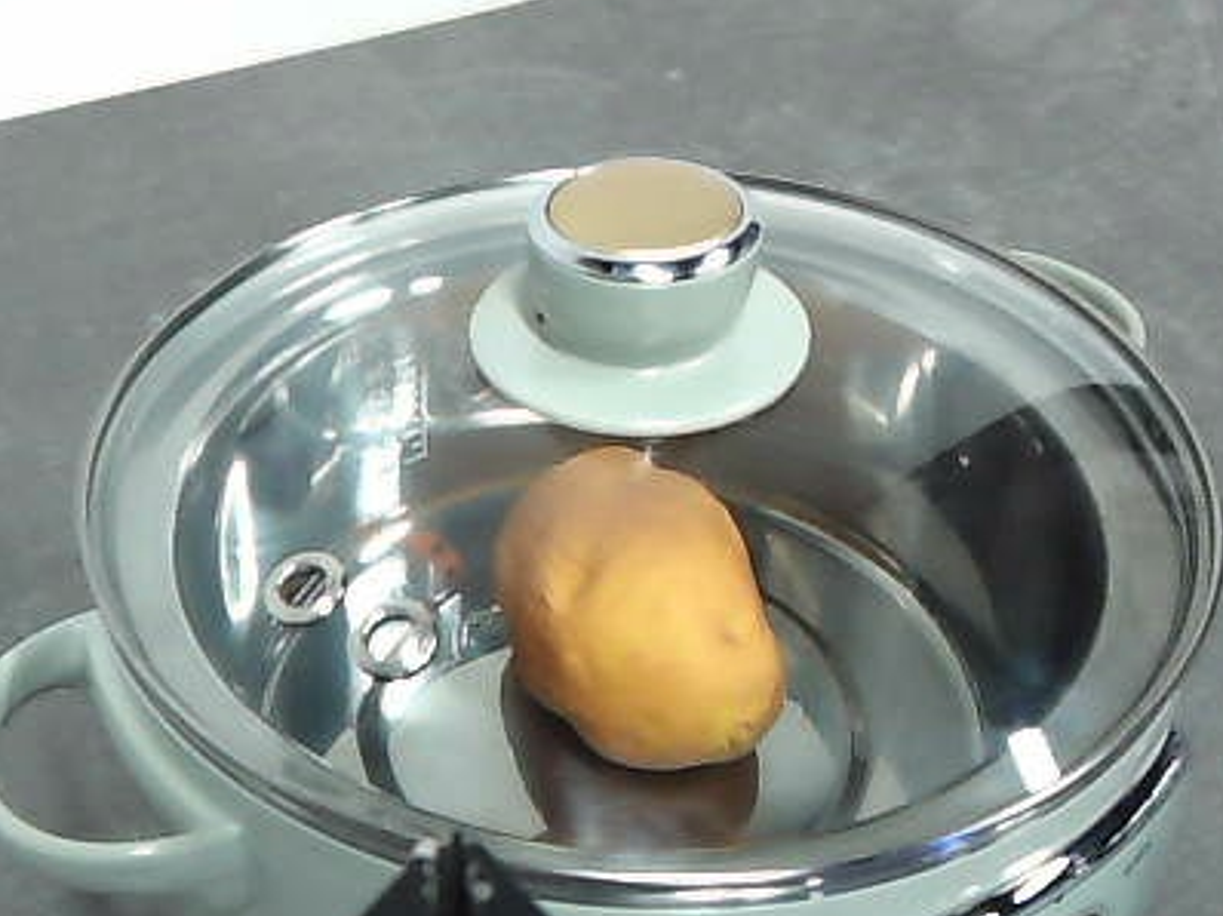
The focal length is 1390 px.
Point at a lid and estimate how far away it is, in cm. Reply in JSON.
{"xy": [966, 487], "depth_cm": 36.5}
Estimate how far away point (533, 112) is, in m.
0.72
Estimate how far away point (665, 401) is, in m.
0.27
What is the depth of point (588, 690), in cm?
32.7
